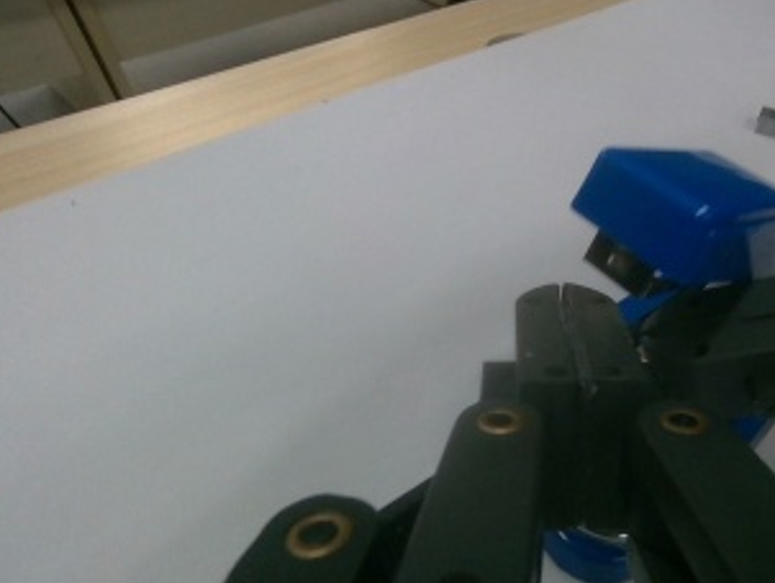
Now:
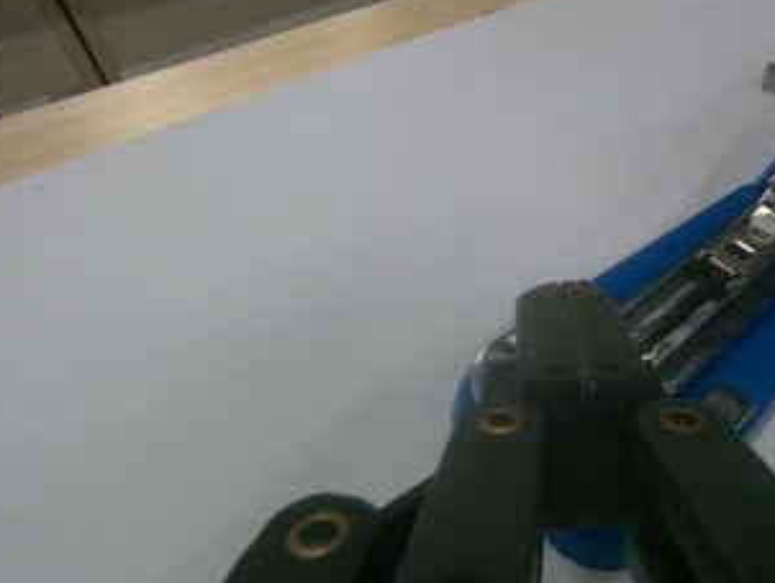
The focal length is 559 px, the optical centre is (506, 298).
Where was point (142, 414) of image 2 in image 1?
[178, 429]
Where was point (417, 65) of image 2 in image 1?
[431, 94]
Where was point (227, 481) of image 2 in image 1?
[259, 494]
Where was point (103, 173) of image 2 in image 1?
[134, 191]
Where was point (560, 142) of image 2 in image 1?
[566, 178]
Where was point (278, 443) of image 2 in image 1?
[305, 460]
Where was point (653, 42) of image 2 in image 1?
[655, 80]
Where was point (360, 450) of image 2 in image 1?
[380, 469]
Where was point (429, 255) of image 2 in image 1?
[443, 285]
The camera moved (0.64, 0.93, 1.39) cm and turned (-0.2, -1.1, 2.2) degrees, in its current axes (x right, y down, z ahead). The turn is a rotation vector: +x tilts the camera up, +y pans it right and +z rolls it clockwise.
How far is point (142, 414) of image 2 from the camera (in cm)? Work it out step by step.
Match in image 1: (178, 429)
Lens distortion: small
Corrected for the turn = (178, 429) rotated by (0.2, 1.1, -2.2) degrees = (198, 438)
Parallax in x = 198 - 142 = 56 px
Pixels from centre = 198 - 506 = -308 px
Depth = (focal length * move right - pixels from centre * move ahead) / parallax = (559 * 0.64 - (-308) * 1.39) / 56 = (357.76 - (-428.12)) / 56 = 785.88 / 56 = 14.0 cm
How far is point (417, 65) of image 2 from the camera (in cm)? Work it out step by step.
Match in image 1: (431, 94)
Lens distortion: small
Corrected for the turn = (431, 94) rotated by (0.2, 1.1, -2.2) degrees = (434, 95)
Parallax in y = 95 - 65 = 30 px
Pixels from centre = 95 - 298 = -203 px
Depth = (focal length * move down - pixels from centre * move ahead) / parallax = (559 * 0.93 - (-203) * 1.39) / 30 = (519.87 - (-282.17)) / 30 = 802.04 / 30 = 26.7 cm
